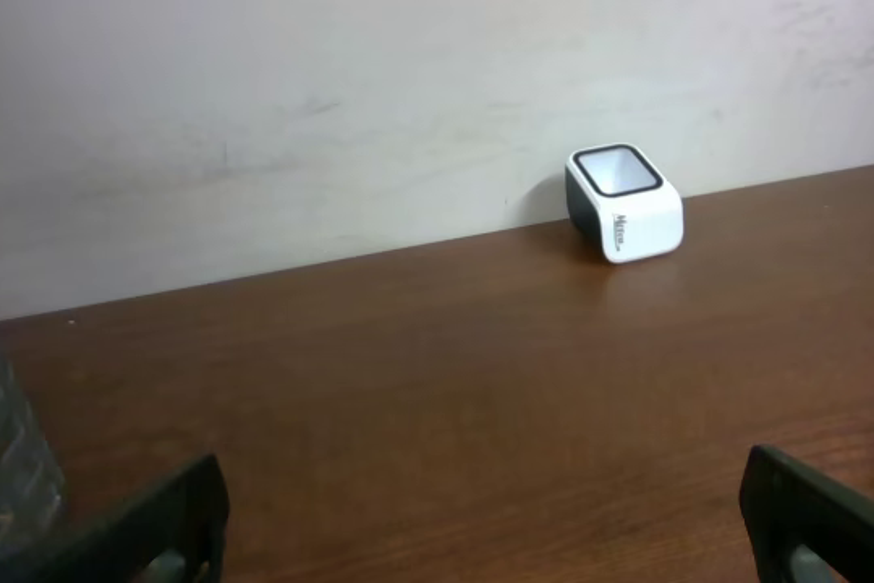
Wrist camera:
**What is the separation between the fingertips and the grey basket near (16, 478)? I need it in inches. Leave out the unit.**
11.0

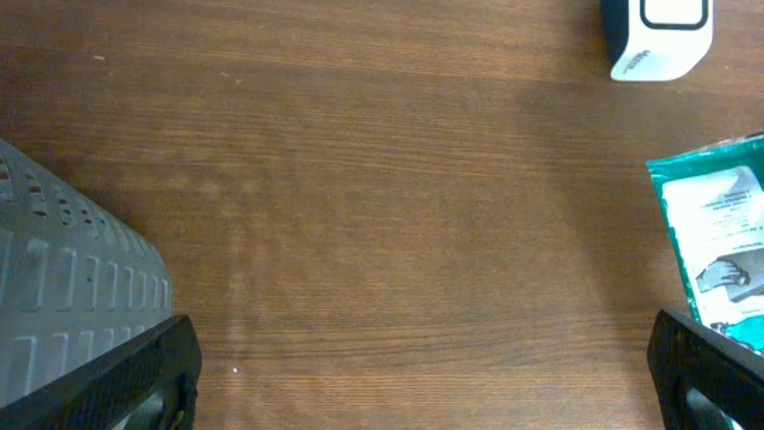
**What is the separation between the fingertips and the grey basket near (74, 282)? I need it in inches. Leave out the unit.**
7.5

